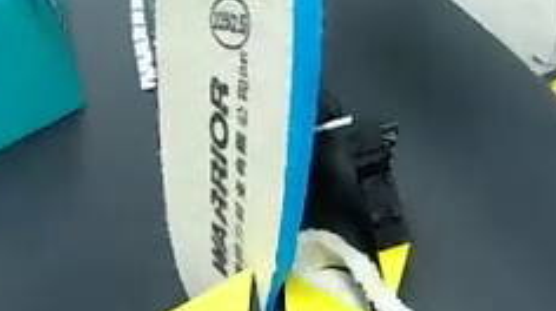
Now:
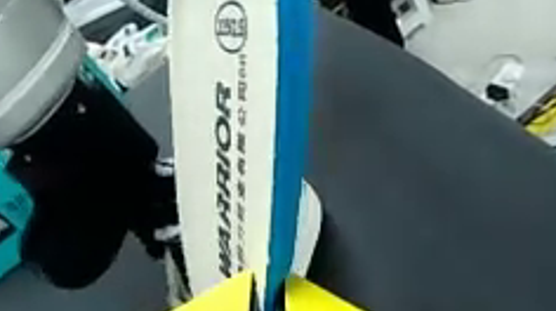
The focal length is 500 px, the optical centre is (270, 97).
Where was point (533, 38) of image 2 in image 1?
[508, 28]
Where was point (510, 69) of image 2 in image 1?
hidden
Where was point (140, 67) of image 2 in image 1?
out of view
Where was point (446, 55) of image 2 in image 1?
hidden
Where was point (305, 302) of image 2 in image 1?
on the gripper
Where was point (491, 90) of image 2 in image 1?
hidden
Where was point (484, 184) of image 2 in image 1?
out of view
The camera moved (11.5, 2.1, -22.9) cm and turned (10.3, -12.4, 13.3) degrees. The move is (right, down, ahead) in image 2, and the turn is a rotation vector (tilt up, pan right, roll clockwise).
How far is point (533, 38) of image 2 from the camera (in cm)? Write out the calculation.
Match in image 1: (508, 28)
Lens distortion: too large to triangulate
Depth ≈ 151.6 cm
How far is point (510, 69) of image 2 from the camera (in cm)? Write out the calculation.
Match in image 1: hidden, so can't triangulate
Depth ≈ 148.0 cm
